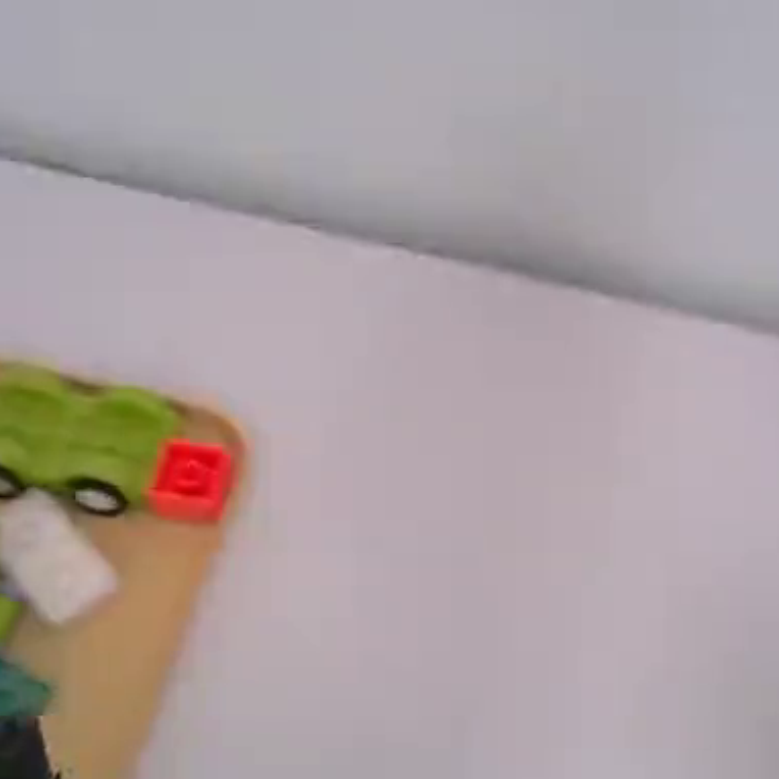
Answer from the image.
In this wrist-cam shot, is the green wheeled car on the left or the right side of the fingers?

left

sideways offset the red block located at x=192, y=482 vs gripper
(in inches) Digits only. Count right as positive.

-4.5

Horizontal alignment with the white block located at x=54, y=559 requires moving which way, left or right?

left

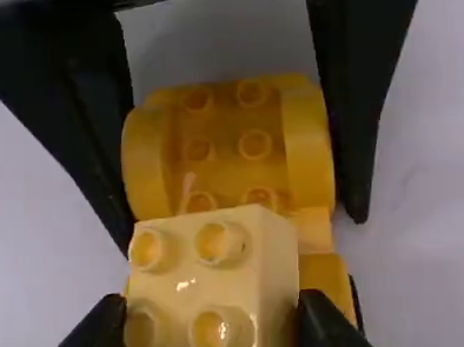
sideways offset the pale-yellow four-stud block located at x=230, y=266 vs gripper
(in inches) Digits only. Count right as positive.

0.1

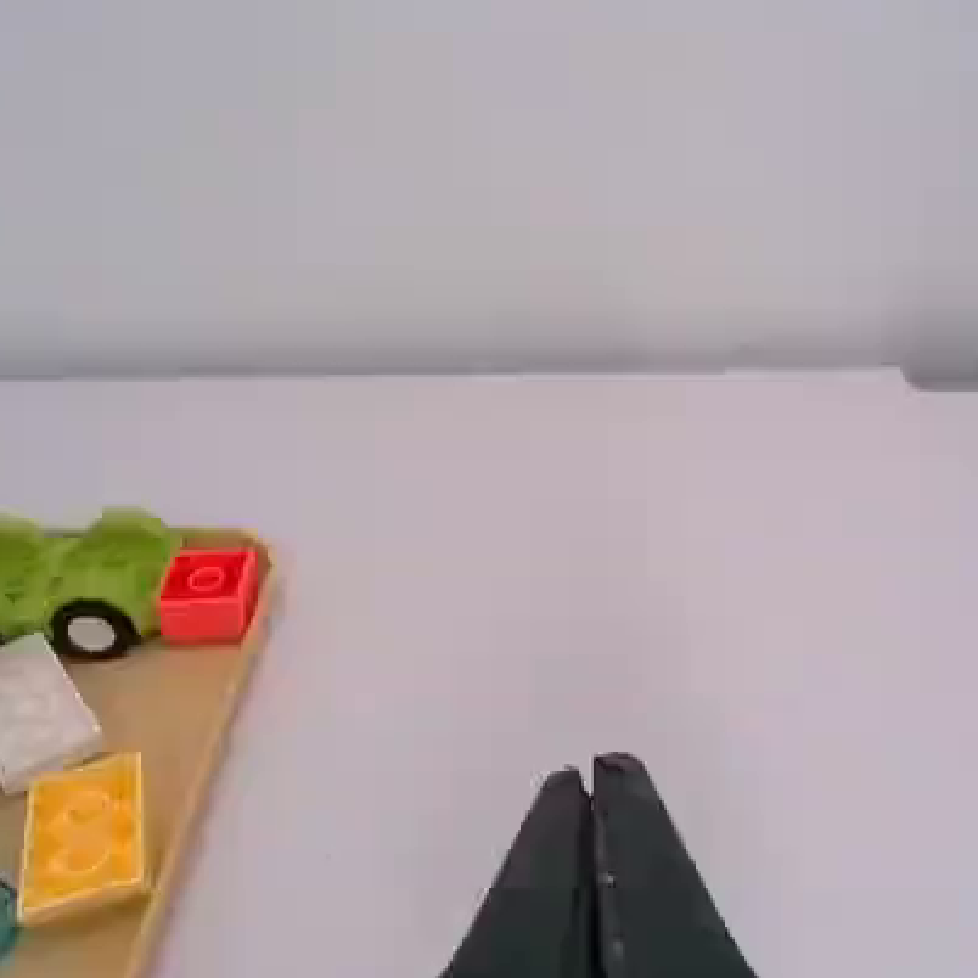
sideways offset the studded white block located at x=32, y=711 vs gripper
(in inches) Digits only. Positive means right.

-7.5

